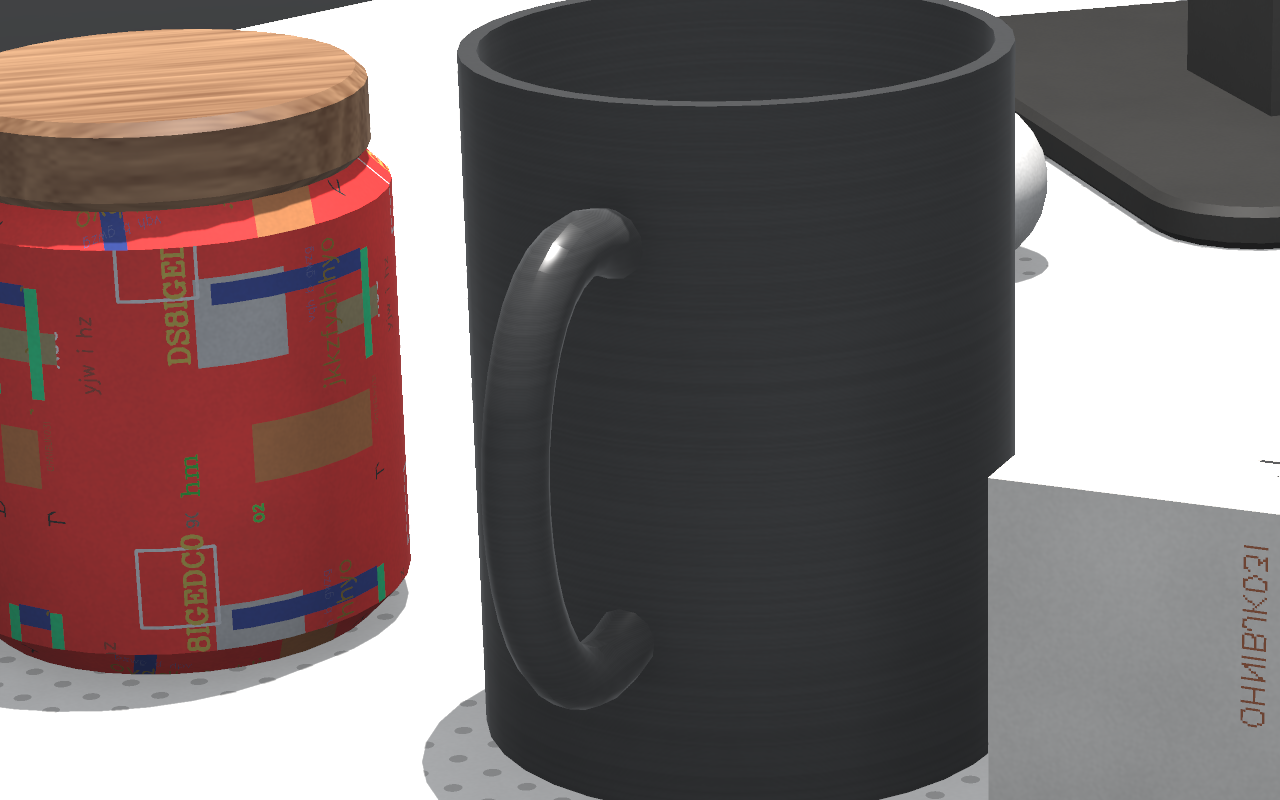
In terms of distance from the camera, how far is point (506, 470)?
54.7 centimetres

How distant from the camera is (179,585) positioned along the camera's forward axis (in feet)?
2.12

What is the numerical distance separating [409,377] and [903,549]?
243mm

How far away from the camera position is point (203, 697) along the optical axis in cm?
64.7

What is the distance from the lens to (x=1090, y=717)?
1.712 ft

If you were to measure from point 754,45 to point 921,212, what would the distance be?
0.256 ft

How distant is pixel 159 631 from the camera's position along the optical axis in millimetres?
648

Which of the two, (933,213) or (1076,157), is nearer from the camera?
(933,213)

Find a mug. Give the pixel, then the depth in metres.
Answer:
[738,388], 0.573 metres

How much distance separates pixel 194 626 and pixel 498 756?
0.206 feet

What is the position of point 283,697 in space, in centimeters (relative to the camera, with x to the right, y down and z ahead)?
(-6.0, 5.0, 64.6)

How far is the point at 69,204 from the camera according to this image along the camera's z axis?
24.81 inches

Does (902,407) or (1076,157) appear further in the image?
(1076,157)

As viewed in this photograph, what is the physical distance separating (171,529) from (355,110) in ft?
0.25

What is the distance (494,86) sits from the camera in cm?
58.0

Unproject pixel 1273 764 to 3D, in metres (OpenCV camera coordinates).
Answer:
(0.084, 0.048, 0.512)

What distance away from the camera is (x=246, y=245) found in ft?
2.07

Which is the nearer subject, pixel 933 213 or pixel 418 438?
pixel 933 213
